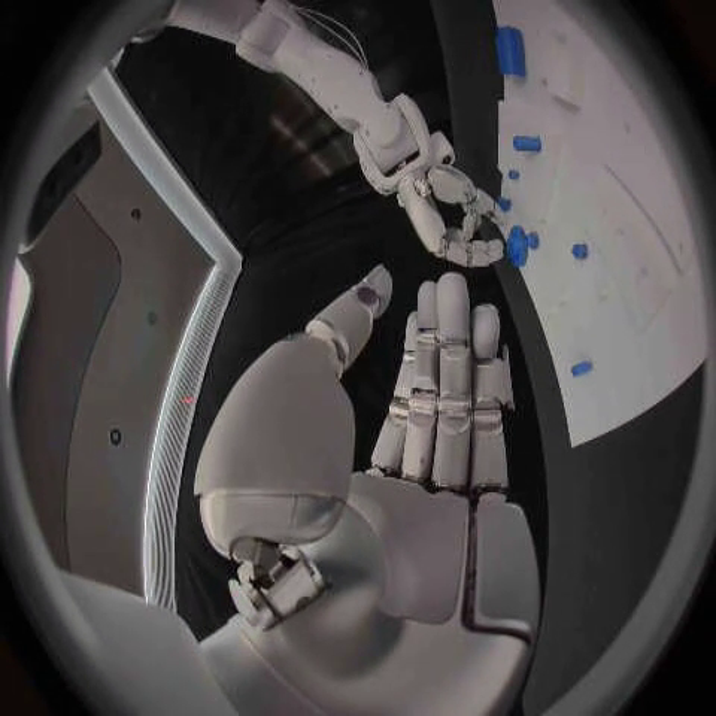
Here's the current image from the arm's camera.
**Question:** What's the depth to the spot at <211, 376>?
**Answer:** approximately 110.2 centimeters

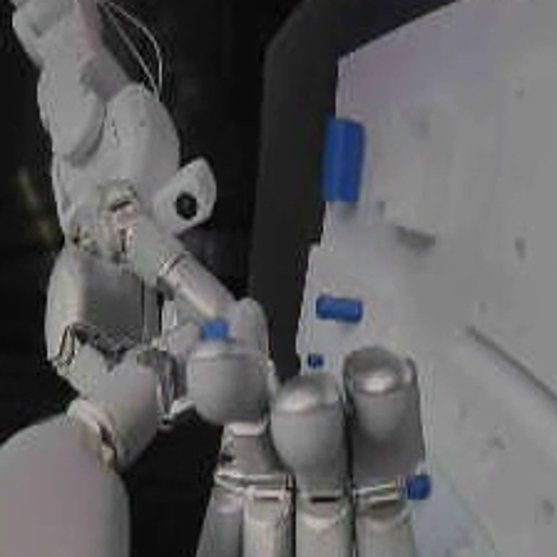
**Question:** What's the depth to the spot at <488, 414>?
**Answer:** approximately 15.6 centimeters

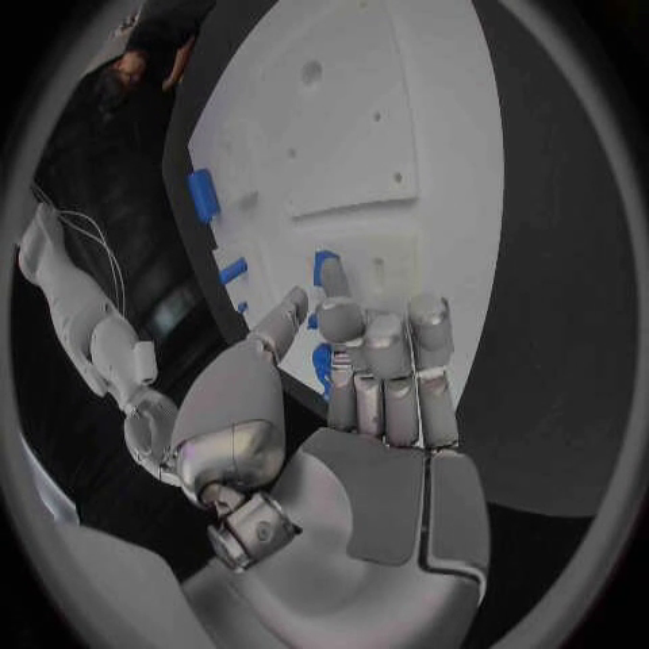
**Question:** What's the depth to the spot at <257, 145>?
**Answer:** approximately 13.4 centimeters

